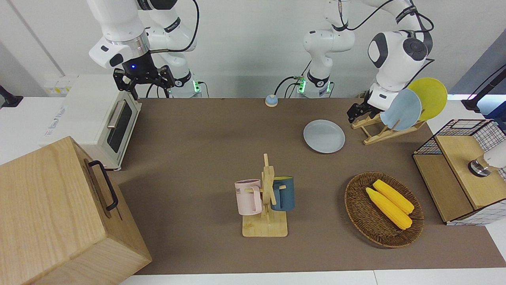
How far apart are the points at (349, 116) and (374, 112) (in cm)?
11.7
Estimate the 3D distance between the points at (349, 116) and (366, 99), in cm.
8.4
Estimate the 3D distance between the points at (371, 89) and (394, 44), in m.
0.143
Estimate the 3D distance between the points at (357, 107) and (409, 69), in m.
0.209
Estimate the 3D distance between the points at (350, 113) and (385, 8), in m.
0.363
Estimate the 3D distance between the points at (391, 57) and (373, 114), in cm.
28.6
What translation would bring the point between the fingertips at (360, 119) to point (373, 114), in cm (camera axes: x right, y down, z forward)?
4.4, -1.7, -1.7
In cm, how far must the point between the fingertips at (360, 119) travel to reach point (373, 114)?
5.1
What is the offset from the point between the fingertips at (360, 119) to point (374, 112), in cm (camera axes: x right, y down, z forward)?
4.5, -2.3, -2.6
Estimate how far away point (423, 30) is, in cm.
73.4
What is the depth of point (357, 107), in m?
0.851
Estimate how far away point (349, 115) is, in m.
0.893
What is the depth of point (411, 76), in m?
0.694
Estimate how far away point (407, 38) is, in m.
0.660
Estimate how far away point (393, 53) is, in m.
0.683
